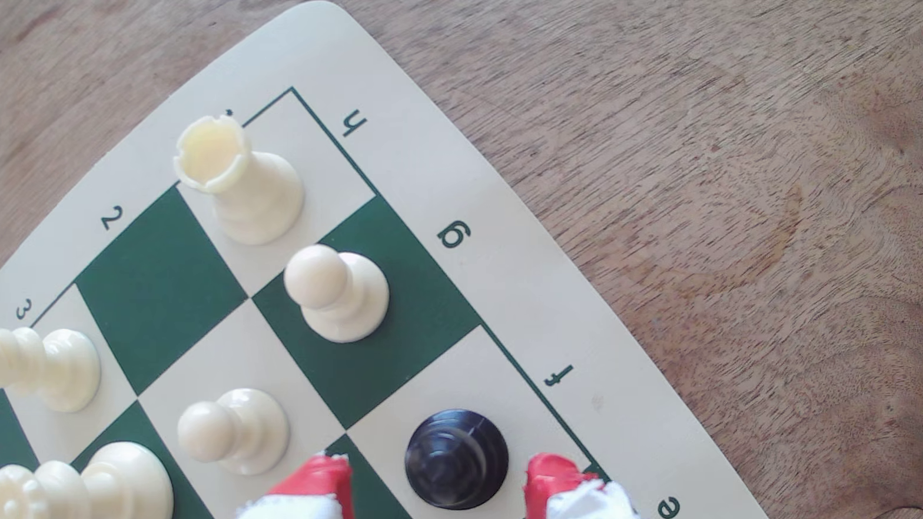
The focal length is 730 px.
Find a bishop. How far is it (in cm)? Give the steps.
Position in the image: (457, 459)
Endpoints: (448, 509), (465, 409)
Span in the image = sqrt((465 - 448)**2 + (509 - 409)**2) = 101 px
Physical span ~ 2.0 cm
Depth = focal length * physical span / span in the image = 730 * 2.0 / 101 = 14.5 cm
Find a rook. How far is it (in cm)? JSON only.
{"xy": [235, 178], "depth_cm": 13.2}
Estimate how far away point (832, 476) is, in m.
0.146
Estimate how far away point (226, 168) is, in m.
0.130
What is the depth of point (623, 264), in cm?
15.6
